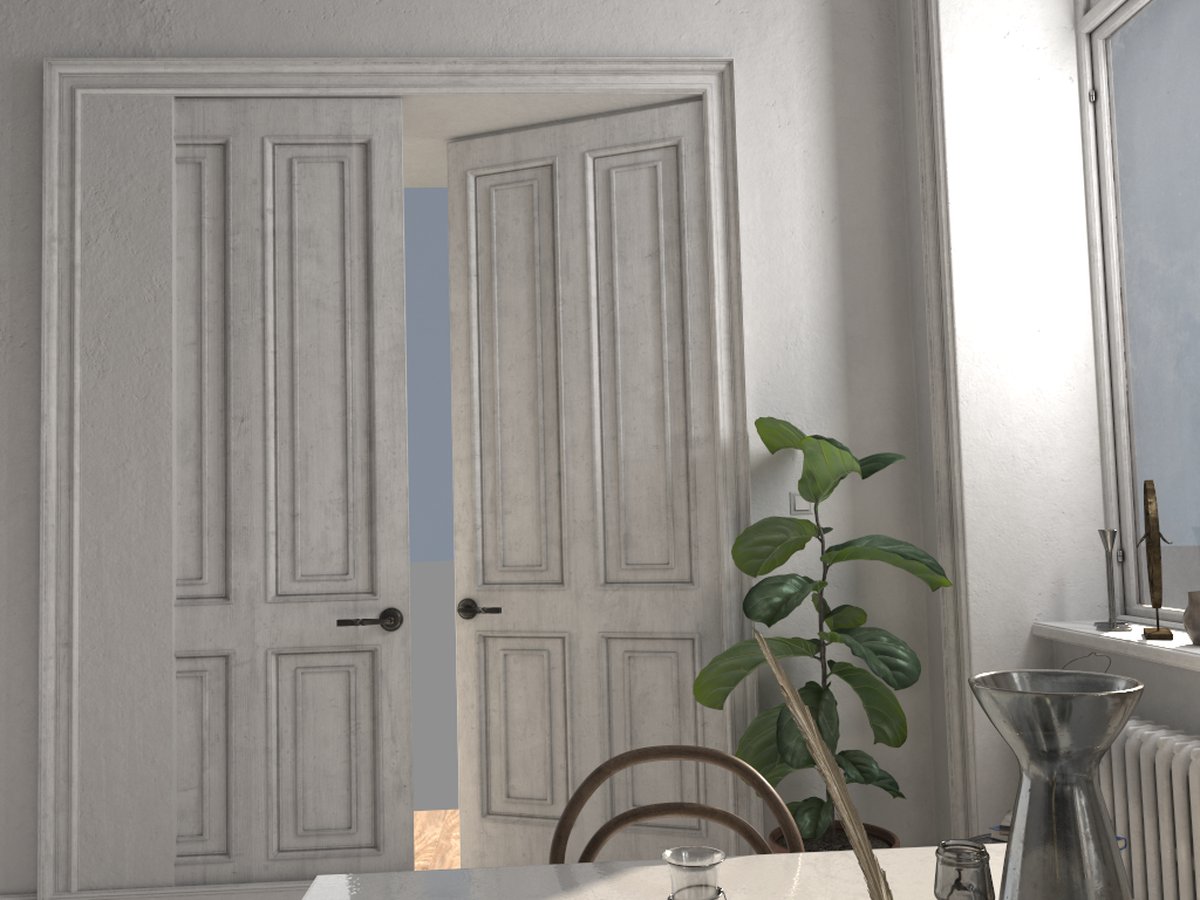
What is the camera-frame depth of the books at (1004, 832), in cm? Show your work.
Edges: (976, 836), (1128, 847)
Physical size parallel to the image plane ≈ 34.0 cm
Size in pixels = √((1128 - 976)² + (847 - 836)²) = 152 px
Focal length ≈ 1040 px
Distance from the camera = focal length × physical size / size in pixels = 1040 × 34.0 / 152 = 232.6 cm
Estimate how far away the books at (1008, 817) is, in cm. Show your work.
Edges: (988, 827), (1111, 821)
Physical size parallel to the image plane ≈ 27.3 cm
Size in pixels = √((1111 - 988)² + (827 - 821)²) = 123 px
Distance from the camera = focal length × physical size / size in pixels = 1040 × 27.3 / 123 = 230.8 cm
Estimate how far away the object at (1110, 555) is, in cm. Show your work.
Edges: (1112, 528), (1112, 631)
Physical size parallel to the image plane ≈ 30.9 cm
Size in pixels = 631 - 528 = 103 px
Distance from the camera = focal length × physical size / size in pixels = 1040 × 30.9 / 103 = 312.0 cm
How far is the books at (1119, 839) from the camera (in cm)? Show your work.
Edges: (975, 837), (1128, 847)
Physical size parallel to the image plane ≈ 34.2 cm
Size in pixels = √((1128 - 975)² + (847 - 837)²) = 153 px
Distance from the camera = focal length × physical size / size in pixels = 1040 × 34.2 / 153 = 232.5 cm
